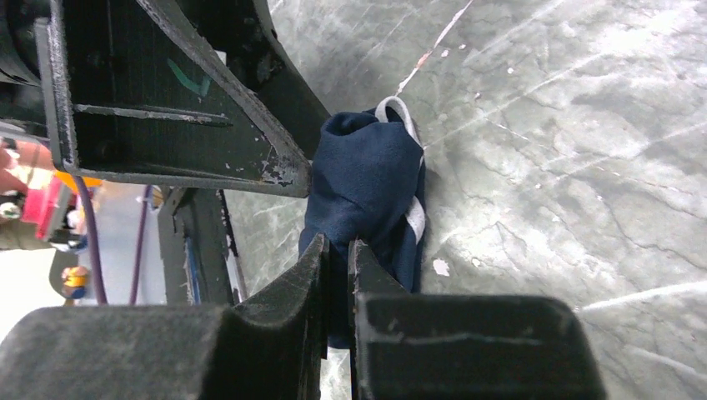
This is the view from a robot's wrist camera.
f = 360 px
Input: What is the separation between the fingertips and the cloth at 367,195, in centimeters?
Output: Approx. 2.5 cm
